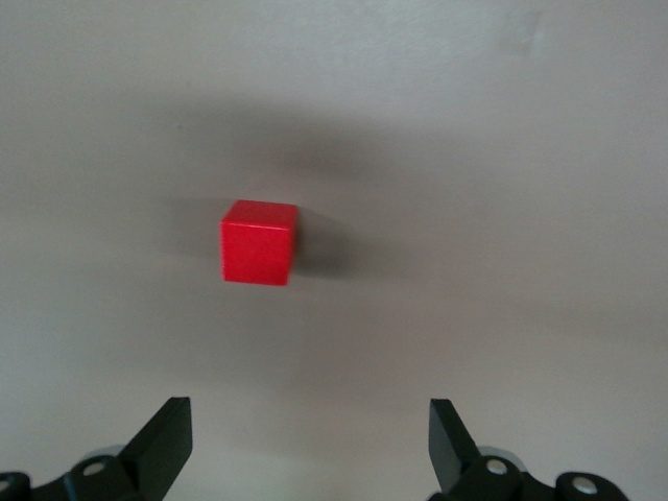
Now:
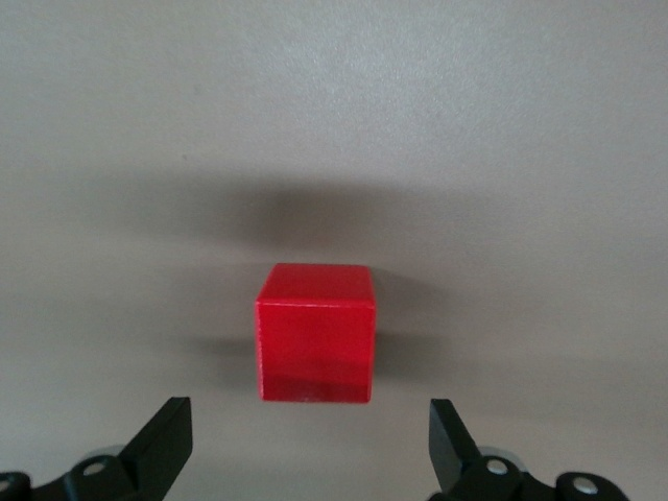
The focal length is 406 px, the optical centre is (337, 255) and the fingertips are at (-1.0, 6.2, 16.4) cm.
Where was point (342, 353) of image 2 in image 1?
[271, 254]
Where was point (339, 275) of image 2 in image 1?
[277, 210]
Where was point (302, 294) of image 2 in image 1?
[250, 219]
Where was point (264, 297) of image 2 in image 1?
[226, 219]
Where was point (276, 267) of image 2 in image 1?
[236, 202]
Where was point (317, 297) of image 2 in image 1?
[258, 222]
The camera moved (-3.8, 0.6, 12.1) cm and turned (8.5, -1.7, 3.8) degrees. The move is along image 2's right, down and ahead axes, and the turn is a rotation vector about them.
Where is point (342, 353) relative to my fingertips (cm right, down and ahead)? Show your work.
Same point in image 1: (271, 254)
Lens distortion: small
Corrected for the turn = (271, 254) rotated by (-8.5, 1.7, -3.8) degrees = (285, 319)
Parallax in x = 285 - 342 = -57 px
Pixels from centre = 285 - 337 = -52 px
Depth = (focal length · move right - pixels from centre · move ahead) / parallax = (406 · (-3.8) - (-52) · 12.1) / (-57) = (-1542.8 - (-629.2)) / (-57) = -913.6 / (-57) = 16.0 cm
Right of the camera = (x - centre x) · depth / focal length = (342 - 337) · 16.0 / 406 = 0.2 cm
Down from the camera = (y - centre y) · depth / focal length = (353 - 255) · 16.0 / 406 = 3.9 cm
Offset = (right, down, depth) - fingertips = (0.2, 3.9, 16.0) - (-1.0, 6.2, 16.4) = (1.2, -2.3, -0.4) cm
Between the fingers? no
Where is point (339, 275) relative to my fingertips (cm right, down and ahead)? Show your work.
Same point in image 1: (277, 210)
Lens distortion: small
Corrected for the turn = (277, 210) rotated by (-8.5, 1.7, -3.8) degrees = (289, 274)
Parallax in x = 289 - 339 = -50 px
Pixels from centre = 289 - 337 = -48 px
Depth = (focal length · move right - pixels from centre · move ahead) / parallax = (406 · (-3.8) - (-48) · 12.1) / (-50) = (-1542.8 - (-580.8)) / (-50) = -962 / (-50) = 19.2 cm
Right of the camera = (x - centre x) · depth / focal length = (339 - 337) · 19.2 / 406 = 0.1 cm
Down from the camera = (y - centre y) · depth / focal length = (275 - 255) · 19.2 / 406 = 0.9 cm
Offset = (right, down, depth) - fingertips = (0.1, 0.9, 19.2) - (-1.0, 6.2, 16.4) = (1.1, -5.3, 2.8) cm
Between the fingers? no
